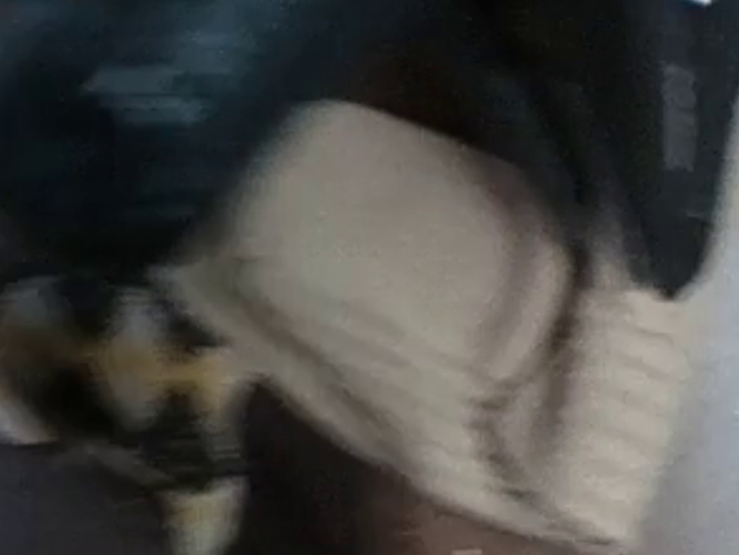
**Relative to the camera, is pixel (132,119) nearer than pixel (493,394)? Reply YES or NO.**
YES.

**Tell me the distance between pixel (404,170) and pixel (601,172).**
57 mm.

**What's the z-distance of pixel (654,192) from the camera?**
132 mm.

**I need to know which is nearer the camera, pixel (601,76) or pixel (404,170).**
Pixel (601,76).

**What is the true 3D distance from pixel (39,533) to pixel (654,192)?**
159 mm.

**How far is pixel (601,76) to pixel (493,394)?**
78 mm.

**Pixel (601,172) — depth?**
134 mm.

